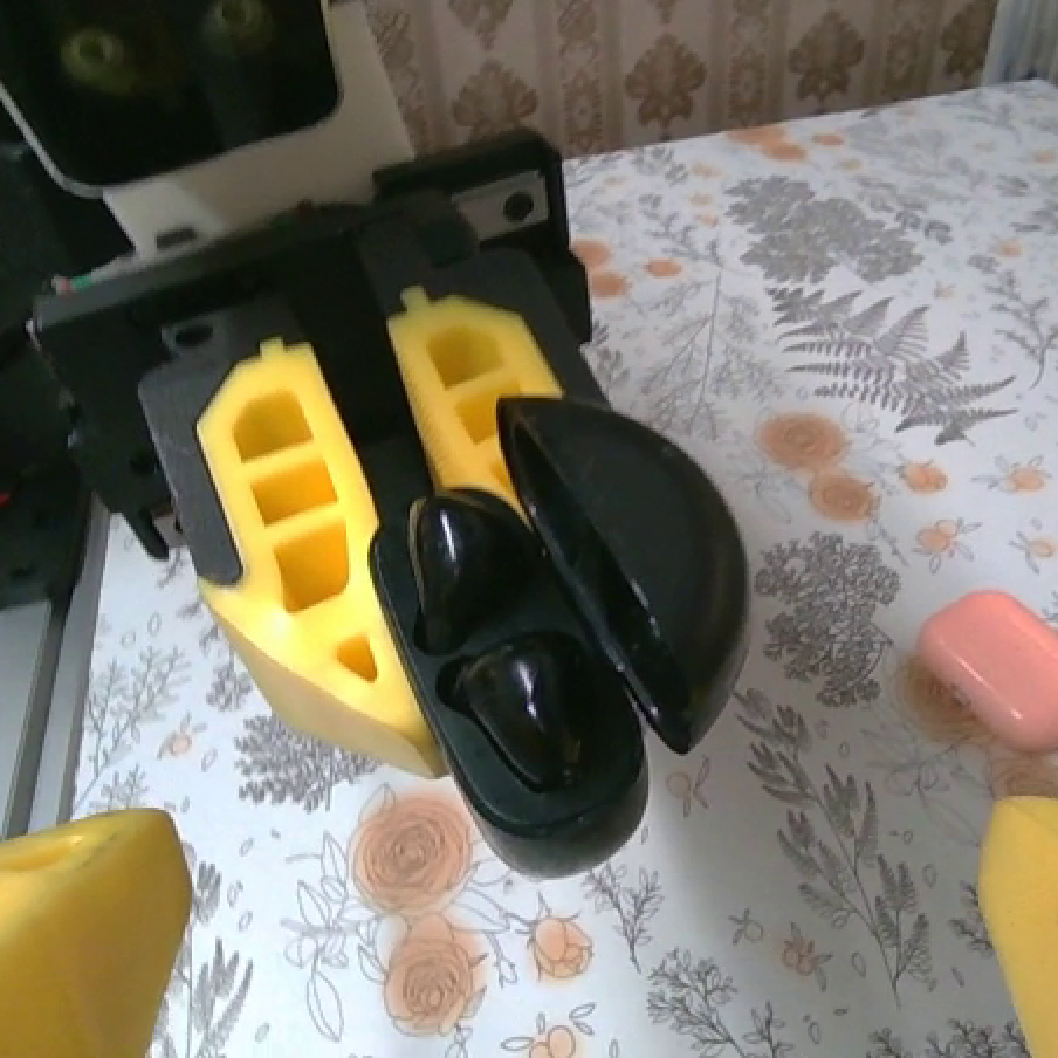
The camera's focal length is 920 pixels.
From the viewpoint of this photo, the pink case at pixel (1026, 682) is 11.9 inches away.
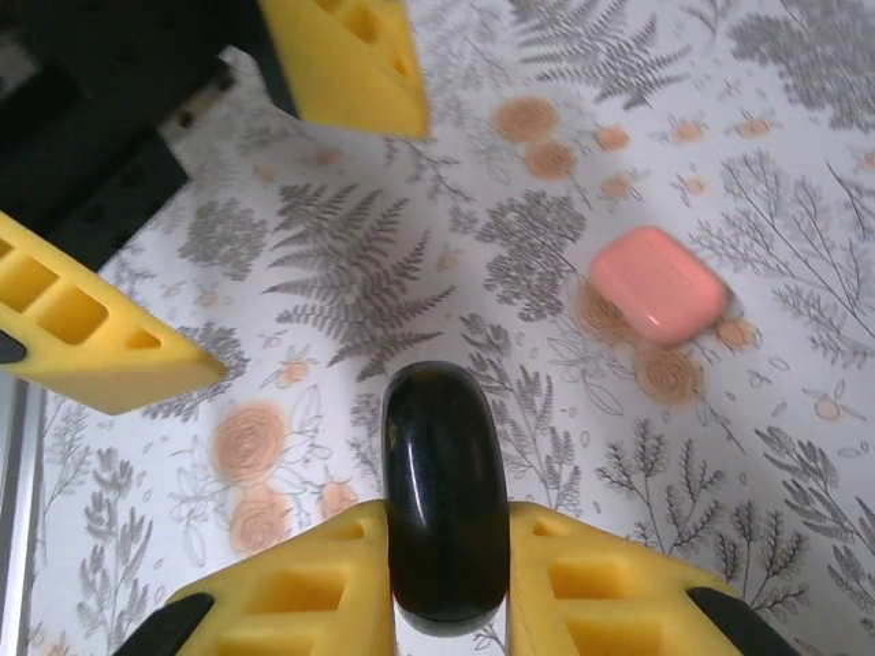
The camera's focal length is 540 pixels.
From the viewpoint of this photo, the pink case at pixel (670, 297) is 9.4 inches away.
